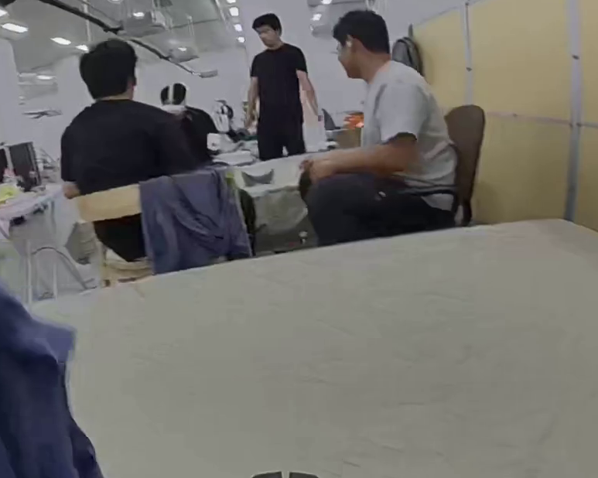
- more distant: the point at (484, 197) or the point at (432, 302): The point at (484, 197)
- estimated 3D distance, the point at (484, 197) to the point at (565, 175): 0.77 m
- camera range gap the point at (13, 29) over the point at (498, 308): 5.65 m
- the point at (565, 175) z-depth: 1.59 m
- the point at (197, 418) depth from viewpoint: 0.56 m
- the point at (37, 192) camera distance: 1.83 m
